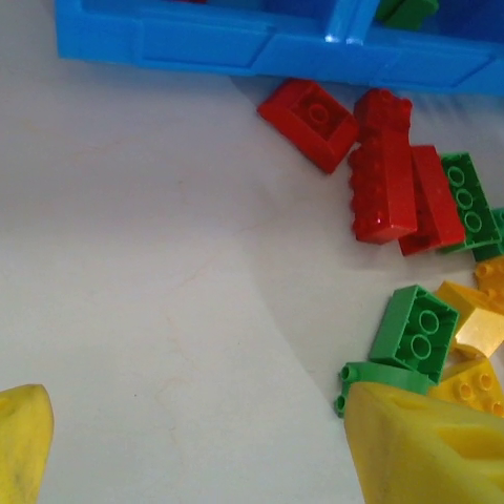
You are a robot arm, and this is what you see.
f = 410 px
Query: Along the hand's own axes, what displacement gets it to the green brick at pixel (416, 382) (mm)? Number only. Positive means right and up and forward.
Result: (+113, -80, +92)
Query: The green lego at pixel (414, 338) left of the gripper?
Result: No
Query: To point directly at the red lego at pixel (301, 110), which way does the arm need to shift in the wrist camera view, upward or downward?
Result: up
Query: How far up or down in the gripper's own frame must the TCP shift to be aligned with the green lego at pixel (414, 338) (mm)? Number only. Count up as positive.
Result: -70
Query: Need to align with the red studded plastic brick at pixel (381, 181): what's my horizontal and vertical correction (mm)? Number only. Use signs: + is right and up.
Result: (+109, +4)
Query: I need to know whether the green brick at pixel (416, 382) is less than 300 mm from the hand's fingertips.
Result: Yes
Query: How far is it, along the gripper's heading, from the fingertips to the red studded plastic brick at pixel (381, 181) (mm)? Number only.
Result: 168
